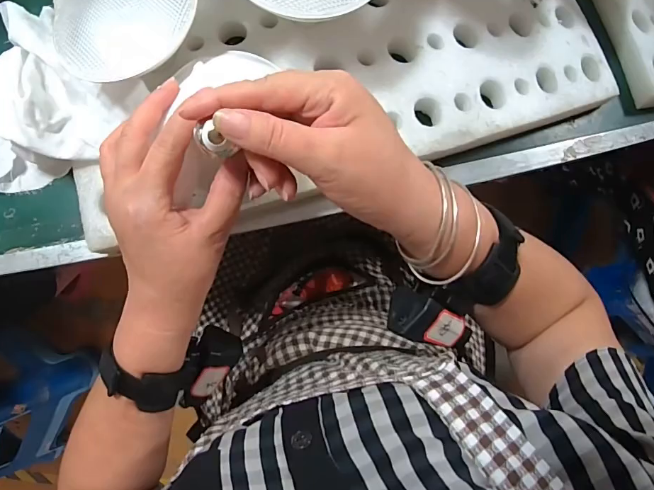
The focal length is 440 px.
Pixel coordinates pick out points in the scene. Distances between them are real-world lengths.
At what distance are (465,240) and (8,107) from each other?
0.368m

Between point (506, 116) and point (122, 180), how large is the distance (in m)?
0.321

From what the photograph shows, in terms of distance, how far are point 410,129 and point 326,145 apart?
0.173 meters

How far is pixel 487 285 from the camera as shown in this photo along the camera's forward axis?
264 millimetres

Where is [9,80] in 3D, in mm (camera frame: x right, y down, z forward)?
(-269, -142, 282)

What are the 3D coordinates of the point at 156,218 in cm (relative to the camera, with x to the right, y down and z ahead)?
(-9.4, -1.4, 22.6)

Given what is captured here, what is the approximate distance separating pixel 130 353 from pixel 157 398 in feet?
0.136

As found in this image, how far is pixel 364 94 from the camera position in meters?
0.212

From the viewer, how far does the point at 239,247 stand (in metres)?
0.671

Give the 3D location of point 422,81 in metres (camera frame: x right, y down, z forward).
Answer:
(0.089, -0.138, 0.356)

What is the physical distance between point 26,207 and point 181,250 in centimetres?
25.0

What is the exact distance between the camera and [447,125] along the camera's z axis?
0.353 meters

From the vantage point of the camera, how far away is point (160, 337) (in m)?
0.260

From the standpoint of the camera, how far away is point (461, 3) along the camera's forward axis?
0.361 m

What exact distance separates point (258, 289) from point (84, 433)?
0.364m

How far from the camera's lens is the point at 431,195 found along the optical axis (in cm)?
22.8

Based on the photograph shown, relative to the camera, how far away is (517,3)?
0.365 m

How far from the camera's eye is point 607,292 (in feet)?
2.667
